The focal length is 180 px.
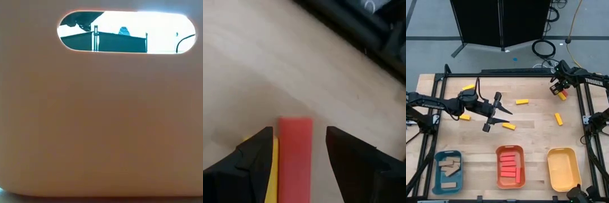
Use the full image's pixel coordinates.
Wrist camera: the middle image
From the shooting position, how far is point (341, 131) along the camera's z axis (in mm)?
100

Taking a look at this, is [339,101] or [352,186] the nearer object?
[352,186]

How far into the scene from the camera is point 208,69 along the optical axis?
4.81 inches

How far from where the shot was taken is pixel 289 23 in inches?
5.40

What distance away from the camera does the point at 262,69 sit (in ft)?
0.436

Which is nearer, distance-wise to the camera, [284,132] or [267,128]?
[267,128]

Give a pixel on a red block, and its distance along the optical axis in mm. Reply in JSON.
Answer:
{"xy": [295, 152], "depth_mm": 139}

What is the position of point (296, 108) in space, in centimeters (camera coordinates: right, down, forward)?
(-0.7, 0.5, 14.1)

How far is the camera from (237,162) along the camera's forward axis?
0.060 m

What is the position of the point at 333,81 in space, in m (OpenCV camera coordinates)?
(0.023, -0.016, 0.149)

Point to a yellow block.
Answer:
(273,160)

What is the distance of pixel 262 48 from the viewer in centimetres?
13.2

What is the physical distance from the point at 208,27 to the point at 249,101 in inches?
2.31

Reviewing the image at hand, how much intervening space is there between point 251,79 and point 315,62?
0.167ft

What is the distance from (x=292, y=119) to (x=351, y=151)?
2.62 inches

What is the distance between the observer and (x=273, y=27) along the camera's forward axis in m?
0.134

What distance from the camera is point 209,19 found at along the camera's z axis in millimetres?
121

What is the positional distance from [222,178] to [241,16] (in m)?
0.124

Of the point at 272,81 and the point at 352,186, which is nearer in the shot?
the point at 352,186
